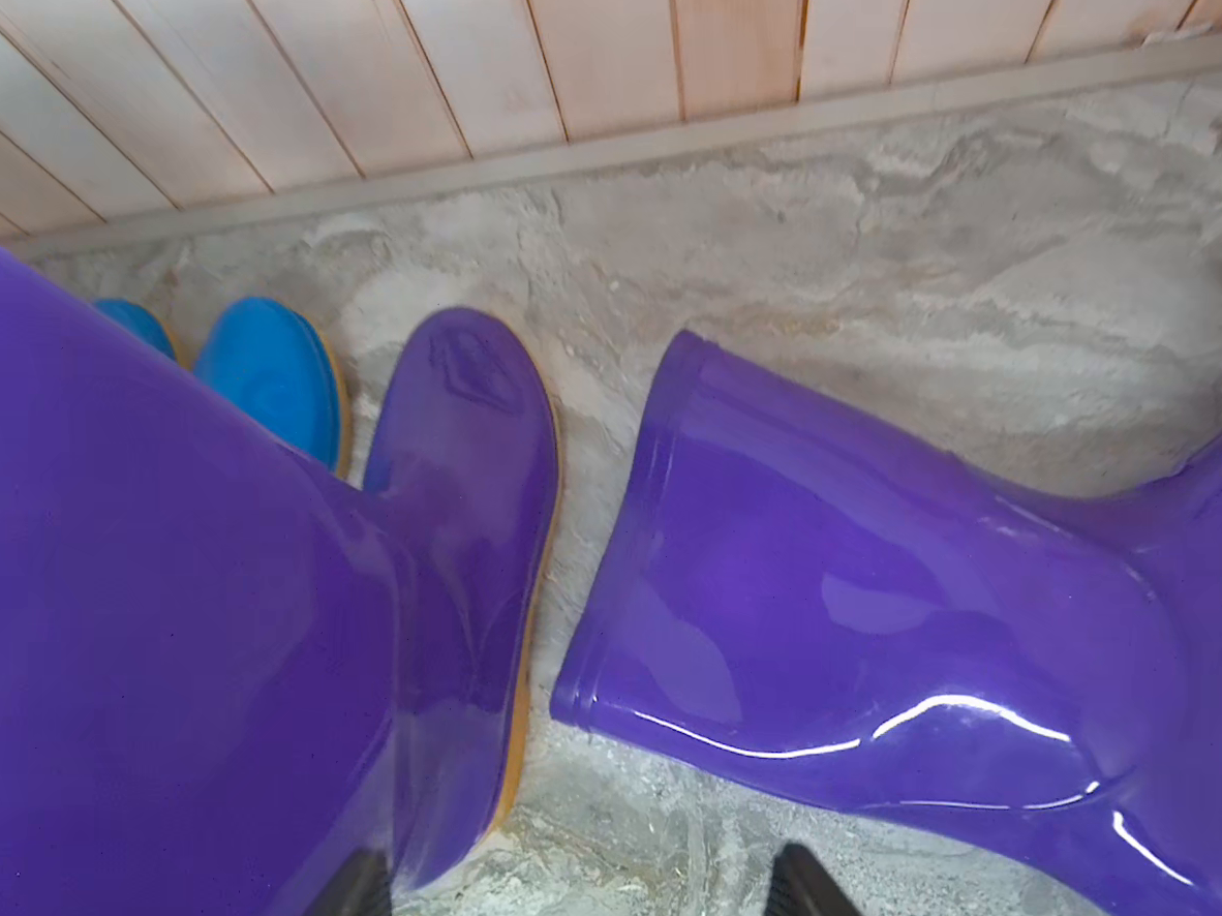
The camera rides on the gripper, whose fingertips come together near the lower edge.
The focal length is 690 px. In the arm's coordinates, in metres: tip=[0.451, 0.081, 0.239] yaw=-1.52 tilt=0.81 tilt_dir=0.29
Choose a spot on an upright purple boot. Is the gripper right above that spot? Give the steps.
Upright purple boot: pixel (8, 634)
Spot straight below the gripper: (712, 788)
Error right in the image ~ -0.085 m
Error up in the image ~ 0.031 m
Image right, in the arm's axes = (cos(yaw), sin(yaw)) = (cos(-1.52), sin(-1.52)) = (0.051, -0.999)
Image up, in the arm's axes = (-sin(yaw), cos(yaw)) = (0.999, 0.051)
Move = error right * image right + error up * image up = -0.085 * (0.051, -0.999) + 0.031 * (0.999, 0.051) = (0.027, 0.086) m
Goal = tip + move = (0.451, 0.081) + (0.027, 0.086) = (0.478, 0.167) m
Length of the move = sqrt(0.027**2 + 0.086**2) = 0.090 m
Lined up (within 0.02 m)? 0.090 >= 0.02, so no
